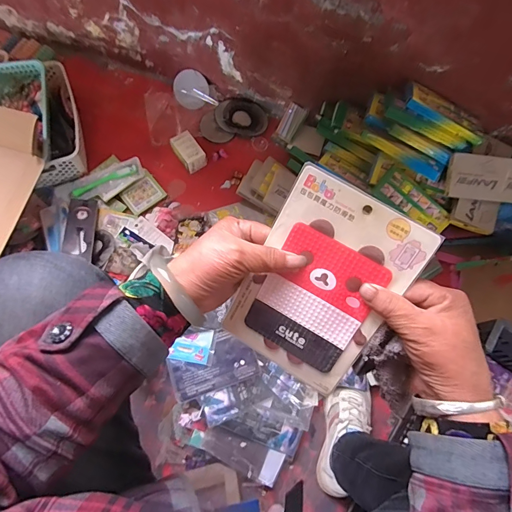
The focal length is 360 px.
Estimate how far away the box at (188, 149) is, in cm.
89.2
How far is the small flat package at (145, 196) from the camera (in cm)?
87.2
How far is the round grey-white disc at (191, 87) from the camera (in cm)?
94.4
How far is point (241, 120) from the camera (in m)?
0.931
